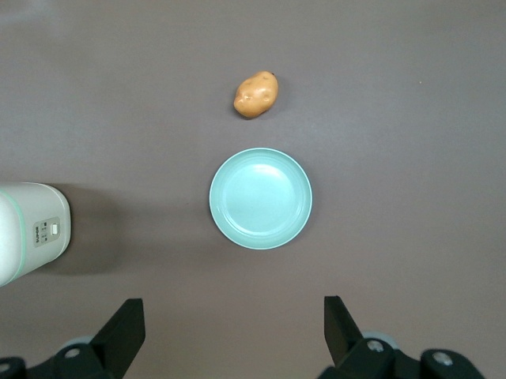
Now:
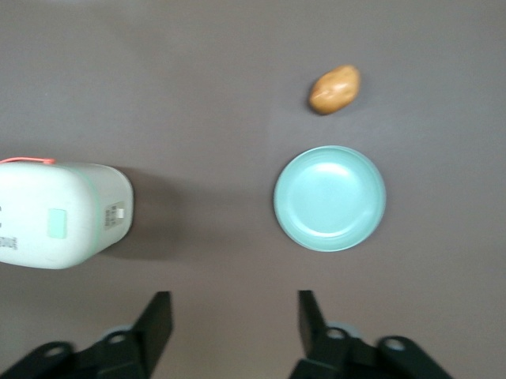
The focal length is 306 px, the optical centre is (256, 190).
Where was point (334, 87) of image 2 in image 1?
[254, 92]
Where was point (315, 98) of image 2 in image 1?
[238, 103]
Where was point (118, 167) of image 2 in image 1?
[52, 184]
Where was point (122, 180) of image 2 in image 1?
[55, 196]
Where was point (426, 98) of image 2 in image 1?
[343, 97]
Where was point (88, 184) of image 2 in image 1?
[12, 202]
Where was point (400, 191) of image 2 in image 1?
[328, 186]
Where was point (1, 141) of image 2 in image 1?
out of view
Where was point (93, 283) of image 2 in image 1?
[35, 304]
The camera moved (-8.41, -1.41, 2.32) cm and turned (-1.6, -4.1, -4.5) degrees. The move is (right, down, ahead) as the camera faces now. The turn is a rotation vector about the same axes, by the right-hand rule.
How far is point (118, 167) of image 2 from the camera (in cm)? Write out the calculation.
Match in image 1: (52, 184)
Lens distortion: small
With the camera's turn undone = (52, 184) rotated by (1.6, 4.1, 4.5) degrees = (83, 161)
Disparity in x = 83 - 118 = -35 px
Pixels from centre = 83 - 256 = -173 px
Depth = (focal length · move right - pixels from centre · move ahead) / disparity = (306 · (-8.41) - (-173) · 2.32) / (-35) = (-2573.46 - (-401.36)) / (-35) = -2172.1 / (-35) = 62.1 cm
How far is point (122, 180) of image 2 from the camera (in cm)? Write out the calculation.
Match in image 1: (55, 196)
Lens distortion: small
With the camera's turn undone = (55, 196) rotated by (1.6, 4.1, 4.5) degrees = (85, 173)
Disparity in x = 85 - 122 = -37 px
Pixels from centre = 85 - 256 = -171 px
Depth = (focal length · move right - pixels from centre · move ahead) / disparity = (306 · (-8.41) - (-171) · 2.32) / (-37) = (-2573.46 - (-396.72)) / (-37) = -2176.74 / (-37) = 58.8 cm
